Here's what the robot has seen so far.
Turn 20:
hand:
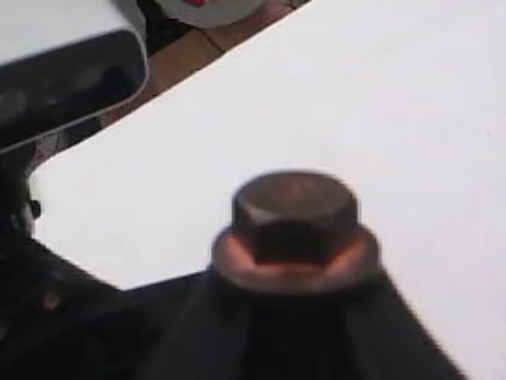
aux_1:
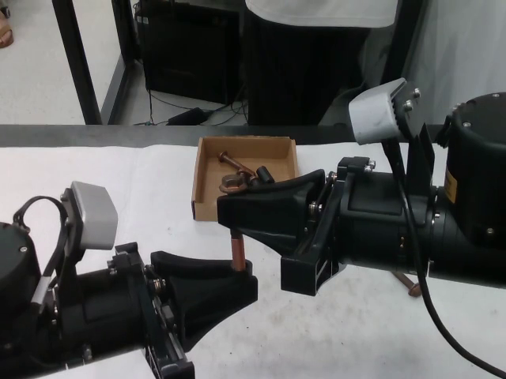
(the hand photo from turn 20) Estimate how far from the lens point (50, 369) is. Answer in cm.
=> ~18.4cm.
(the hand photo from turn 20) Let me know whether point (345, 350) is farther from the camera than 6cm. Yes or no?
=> Yes.
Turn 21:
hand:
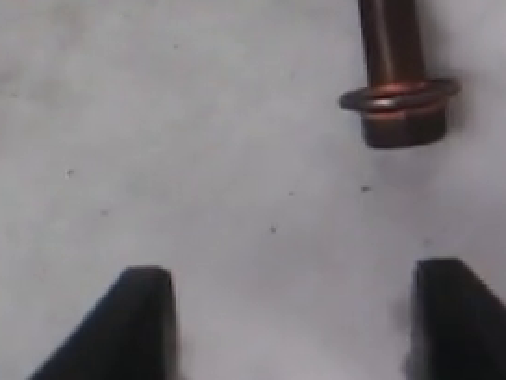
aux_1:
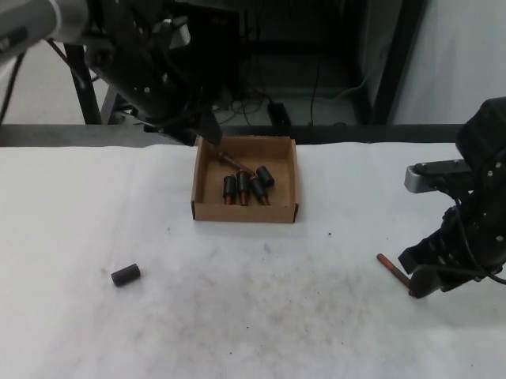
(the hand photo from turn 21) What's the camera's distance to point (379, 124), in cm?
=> ~15.4cm.
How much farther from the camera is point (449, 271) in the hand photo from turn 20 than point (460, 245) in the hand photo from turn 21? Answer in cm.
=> 29.6cm.
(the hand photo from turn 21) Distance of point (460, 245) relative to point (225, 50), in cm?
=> ~5.7cm.
